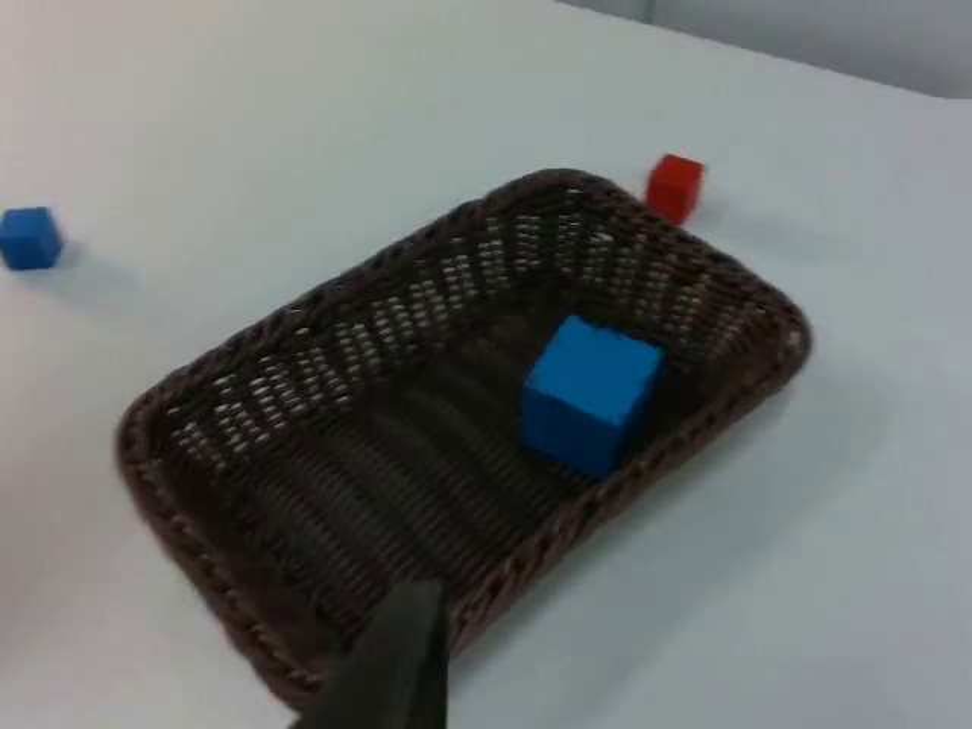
The true length of the brown wicker basket, not its pixel size, is 30 cm.
